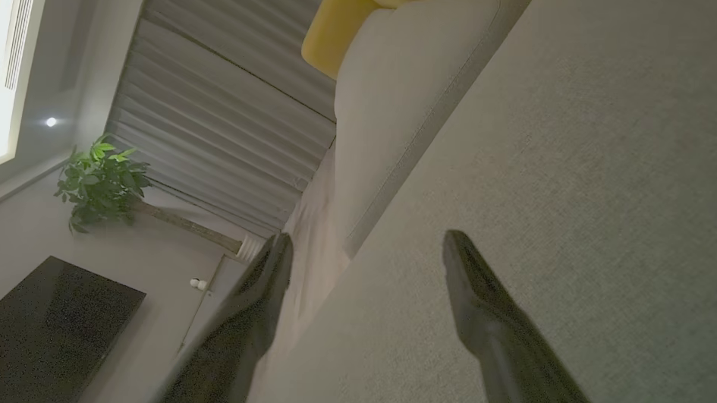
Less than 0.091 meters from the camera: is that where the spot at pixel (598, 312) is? no
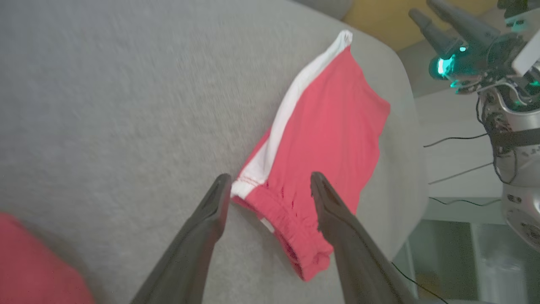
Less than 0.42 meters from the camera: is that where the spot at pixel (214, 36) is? yes
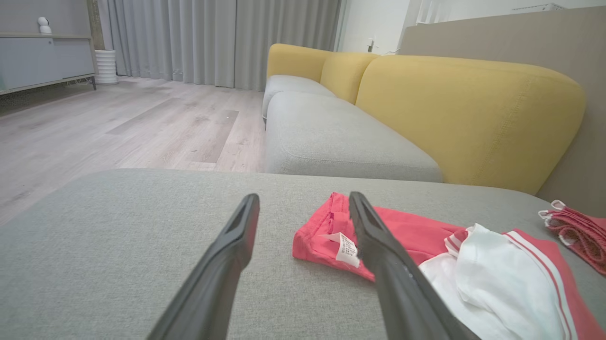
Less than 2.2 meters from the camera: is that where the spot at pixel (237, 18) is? no
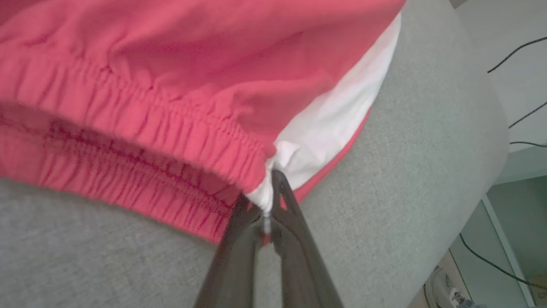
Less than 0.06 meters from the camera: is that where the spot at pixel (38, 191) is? no
